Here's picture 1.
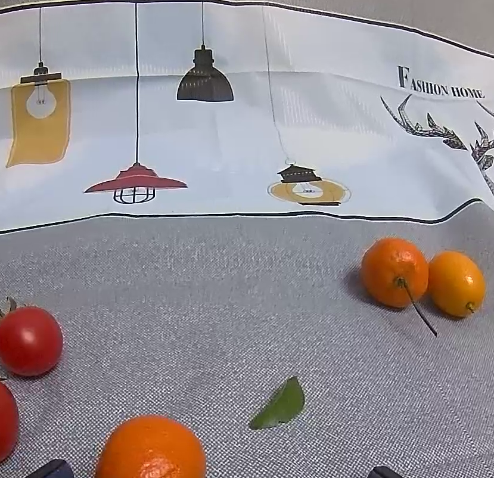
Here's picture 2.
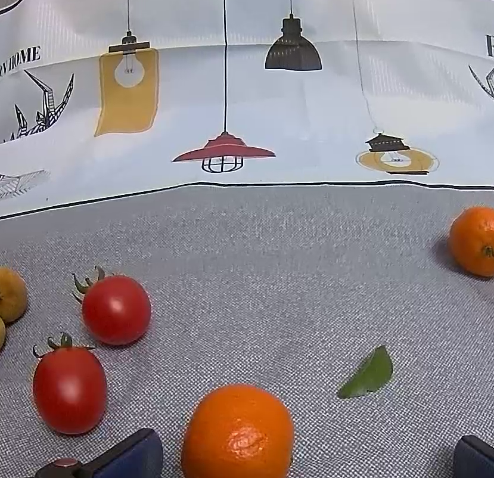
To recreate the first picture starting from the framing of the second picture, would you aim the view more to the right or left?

Right.

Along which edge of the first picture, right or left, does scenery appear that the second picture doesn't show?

Right.

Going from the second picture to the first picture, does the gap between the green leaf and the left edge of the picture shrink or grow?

Shrink.

